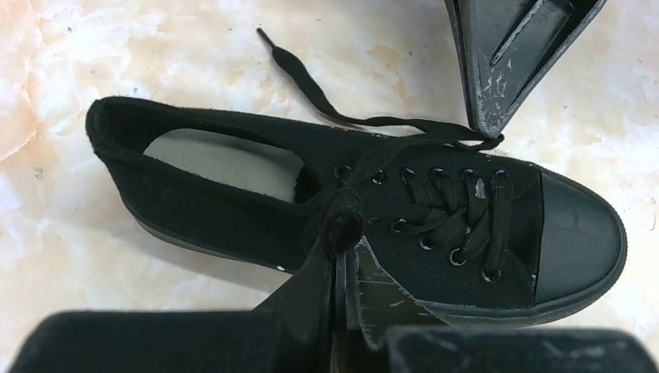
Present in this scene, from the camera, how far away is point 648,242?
0.253 meters

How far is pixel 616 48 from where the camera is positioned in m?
0.289

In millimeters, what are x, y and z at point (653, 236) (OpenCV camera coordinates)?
(197, 30, 254)

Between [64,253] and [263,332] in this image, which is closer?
[263,332]

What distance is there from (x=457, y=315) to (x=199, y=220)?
0.127 m

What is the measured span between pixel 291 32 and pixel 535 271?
0.193 meters

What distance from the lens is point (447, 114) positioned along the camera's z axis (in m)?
0.263

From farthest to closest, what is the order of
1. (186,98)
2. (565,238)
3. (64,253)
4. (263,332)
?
(186,98), (64,253), (565,238), (263,332)

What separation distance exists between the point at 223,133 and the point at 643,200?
0.254m

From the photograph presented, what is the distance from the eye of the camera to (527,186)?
0.675ft

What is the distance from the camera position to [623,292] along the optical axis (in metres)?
0.243

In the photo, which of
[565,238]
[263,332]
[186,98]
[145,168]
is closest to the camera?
[263,332]

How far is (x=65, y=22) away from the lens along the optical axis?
25.5 centimetres

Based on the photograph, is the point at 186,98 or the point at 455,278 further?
the point at 186,98

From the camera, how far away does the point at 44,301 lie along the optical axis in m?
0.214

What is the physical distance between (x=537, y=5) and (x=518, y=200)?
0.092m

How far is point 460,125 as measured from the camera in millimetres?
259

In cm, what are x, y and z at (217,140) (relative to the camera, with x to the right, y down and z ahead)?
(-5.7, -2.3, 22.1)

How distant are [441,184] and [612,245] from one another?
8.8 centimetres

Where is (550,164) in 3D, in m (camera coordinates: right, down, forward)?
(0.136, -0.014, 0.261)

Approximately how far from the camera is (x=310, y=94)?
257mm

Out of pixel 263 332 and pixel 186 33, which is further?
pixel 186 33

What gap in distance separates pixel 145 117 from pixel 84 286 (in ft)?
0.307
